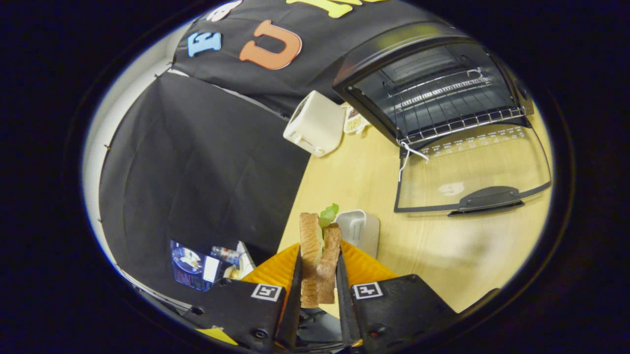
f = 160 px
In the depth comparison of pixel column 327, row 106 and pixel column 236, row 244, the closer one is pixel column 327, row 106.
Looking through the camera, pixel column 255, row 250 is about 833 mm away.
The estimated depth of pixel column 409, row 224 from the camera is 220 mm.
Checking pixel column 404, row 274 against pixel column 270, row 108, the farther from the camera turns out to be pixel column 270, row 108.
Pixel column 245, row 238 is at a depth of 808 mm.
